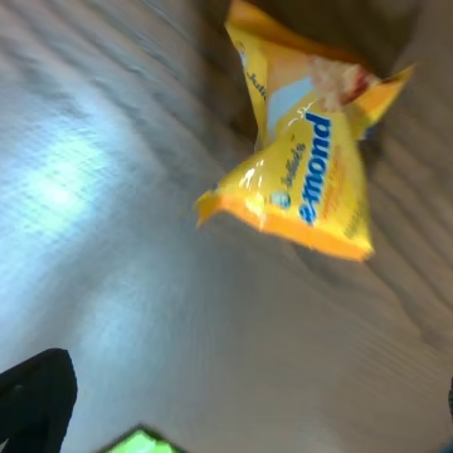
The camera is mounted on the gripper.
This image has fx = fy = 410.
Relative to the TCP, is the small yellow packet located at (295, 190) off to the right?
Yes.

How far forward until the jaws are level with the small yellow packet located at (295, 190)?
Still 0.050 m.

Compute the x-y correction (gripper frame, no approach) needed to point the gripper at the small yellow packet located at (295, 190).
Move 0.012 m to the right and 0.026 m up.

